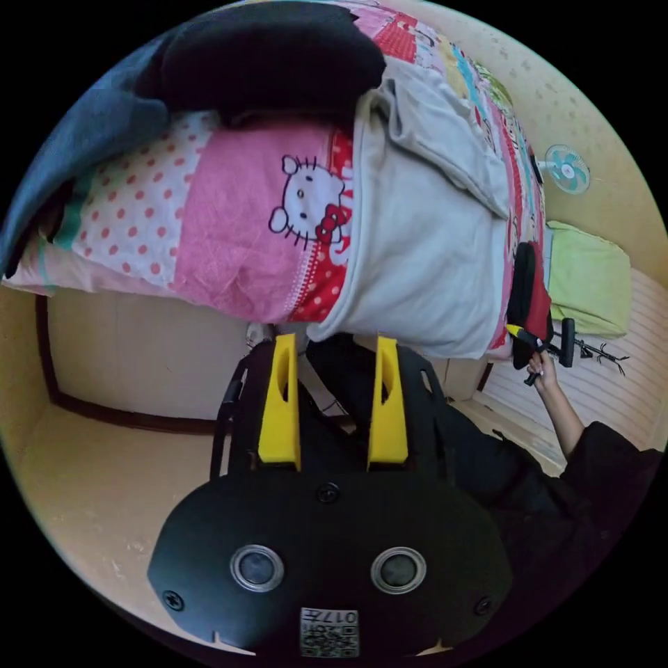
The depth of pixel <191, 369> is 66 centimeters.
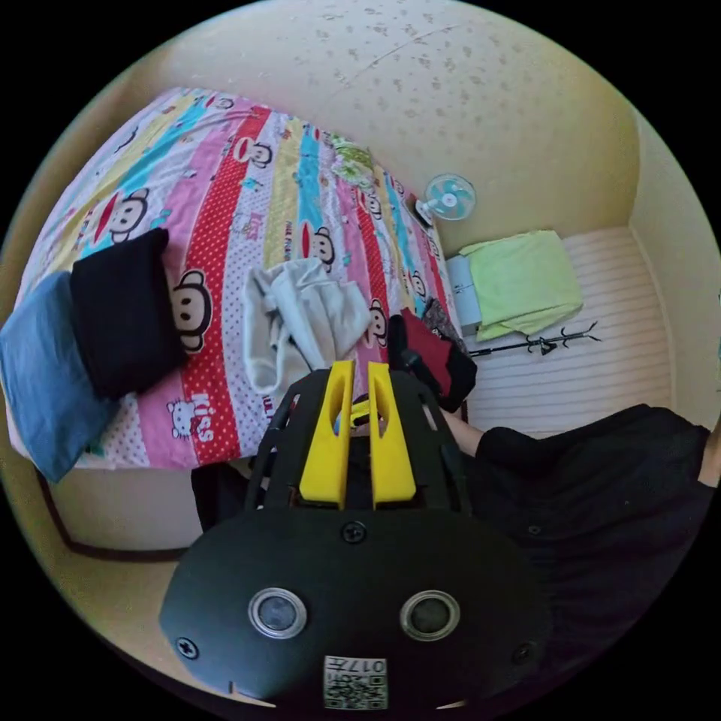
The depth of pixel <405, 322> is 83 centimeters.
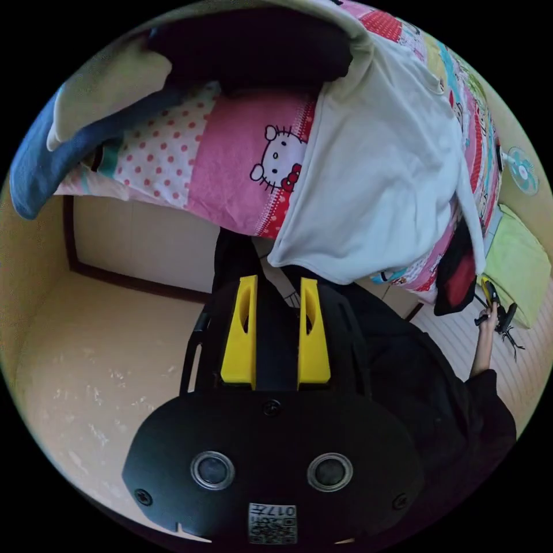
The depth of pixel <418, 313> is 193 centimeters.
